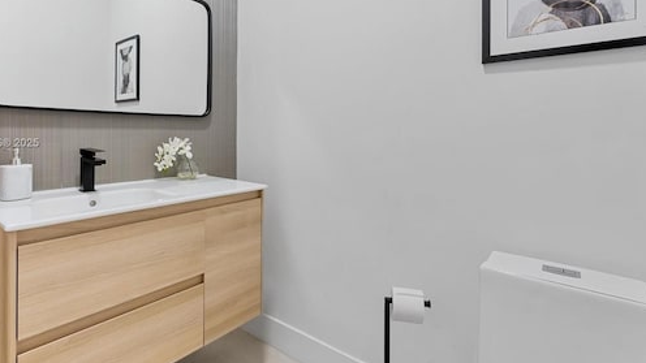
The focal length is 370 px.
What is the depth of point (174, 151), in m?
1.789
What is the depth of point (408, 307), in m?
1.153
